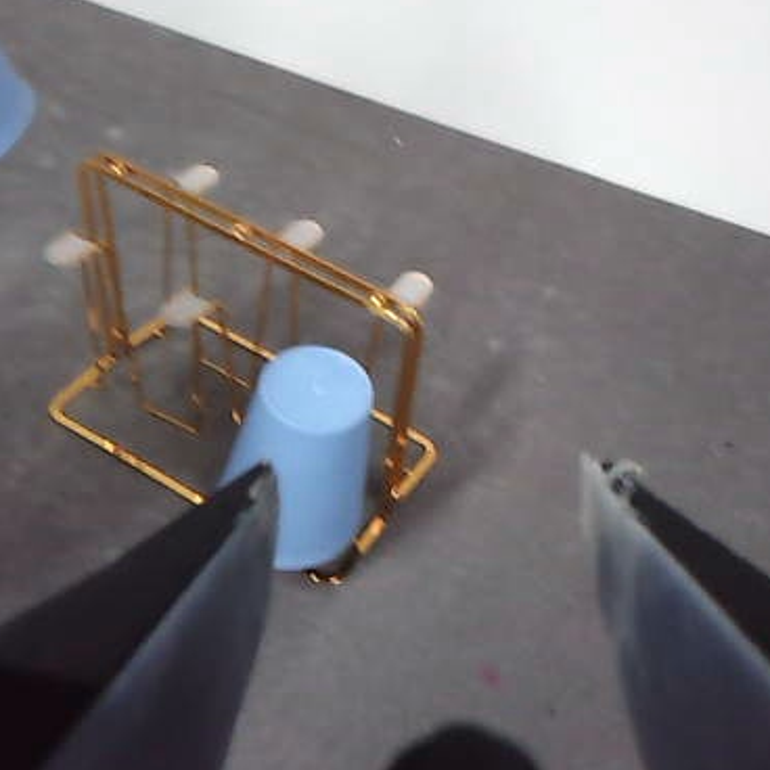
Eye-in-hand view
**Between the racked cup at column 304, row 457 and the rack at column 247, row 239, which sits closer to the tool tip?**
racked cup

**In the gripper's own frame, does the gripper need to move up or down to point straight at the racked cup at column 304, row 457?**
down

